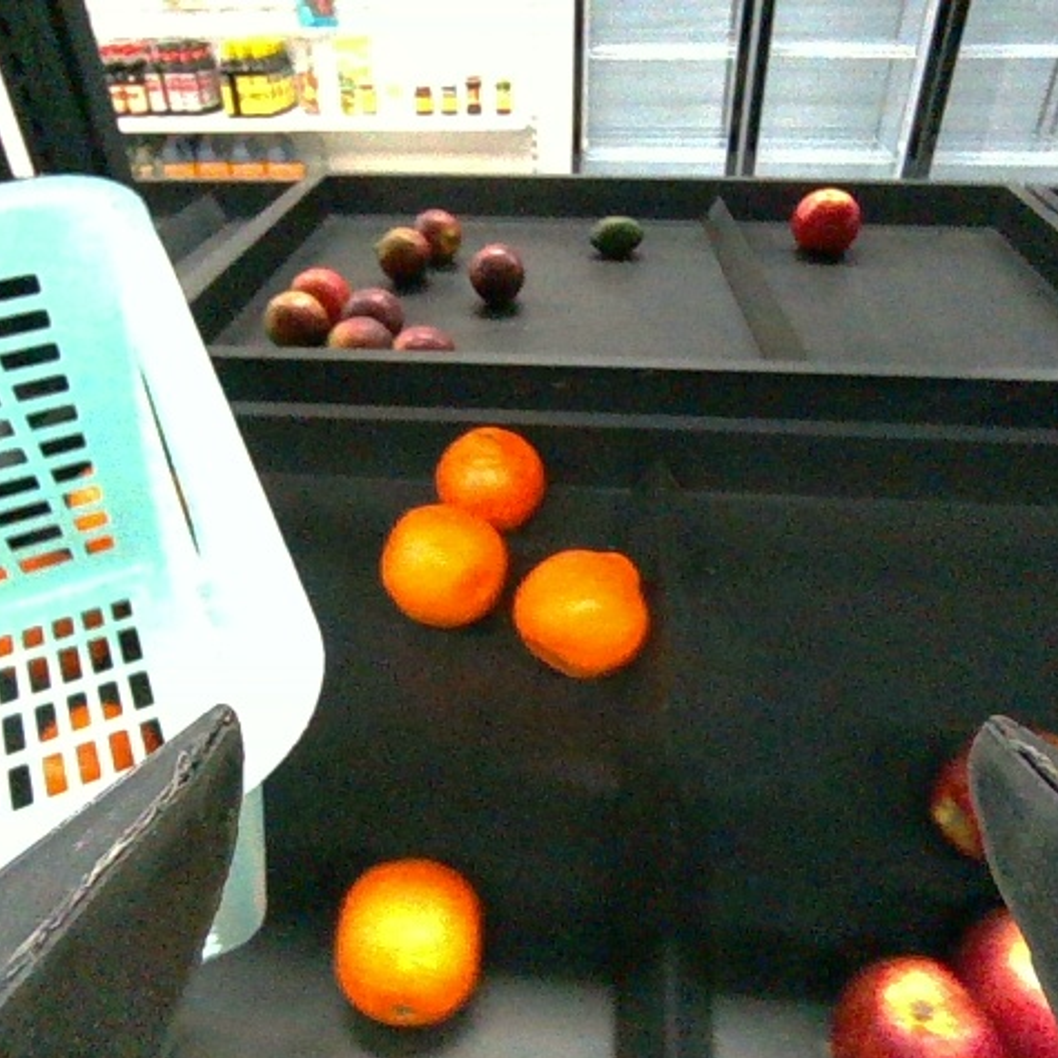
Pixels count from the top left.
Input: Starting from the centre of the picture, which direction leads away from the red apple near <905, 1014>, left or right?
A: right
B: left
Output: B
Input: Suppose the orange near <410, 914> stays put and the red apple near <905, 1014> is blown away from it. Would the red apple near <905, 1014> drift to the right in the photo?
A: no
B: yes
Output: B
